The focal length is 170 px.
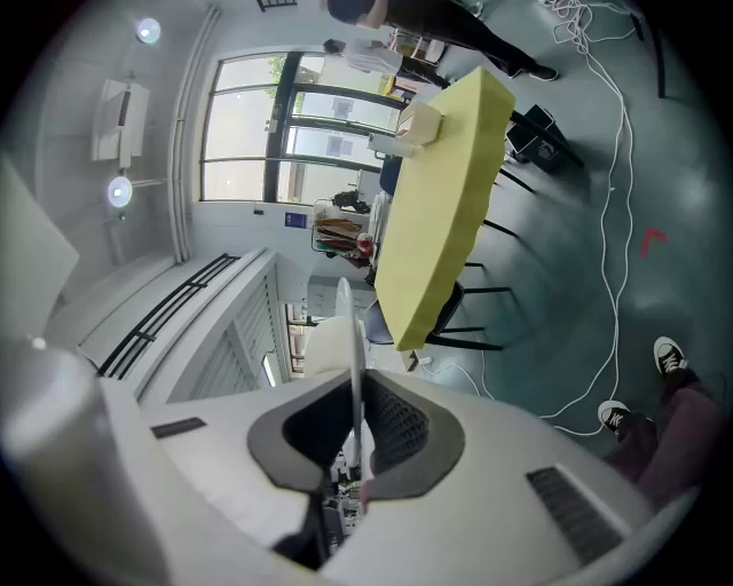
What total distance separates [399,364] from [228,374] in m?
2.919

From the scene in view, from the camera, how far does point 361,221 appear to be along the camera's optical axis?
3.371 meters

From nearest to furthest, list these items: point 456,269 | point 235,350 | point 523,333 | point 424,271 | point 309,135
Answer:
point 456,269 → point 424,271 → point 523,333 → point 235,350 → point 309,135

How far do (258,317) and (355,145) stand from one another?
423.6 centimetres

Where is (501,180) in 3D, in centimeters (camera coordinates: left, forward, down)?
(-95.3, 90.8, -77.4)

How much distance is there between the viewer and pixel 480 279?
1132 millimetres

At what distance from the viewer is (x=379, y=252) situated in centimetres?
268.9

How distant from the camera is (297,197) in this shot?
335.3 cm

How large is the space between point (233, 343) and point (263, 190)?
122.57 inches

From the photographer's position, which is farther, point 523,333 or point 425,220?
point 523,333

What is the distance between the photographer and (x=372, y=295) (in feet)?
12.840

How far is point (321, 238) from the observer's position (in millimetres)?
3176

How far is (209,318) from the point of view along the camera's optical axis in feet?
5.343

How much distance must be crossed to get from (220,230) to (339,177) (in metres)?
2.931

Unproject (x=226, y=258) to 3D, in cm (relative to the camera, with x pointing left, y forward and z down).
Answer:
(321.1, 335.2, -74.9)

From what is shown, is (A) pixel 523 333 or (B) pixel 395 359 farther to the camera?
(B) pixel 395 359

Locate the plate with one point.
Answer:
(347, 342)

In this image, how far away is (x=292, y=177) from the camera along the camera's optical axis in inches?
123.34
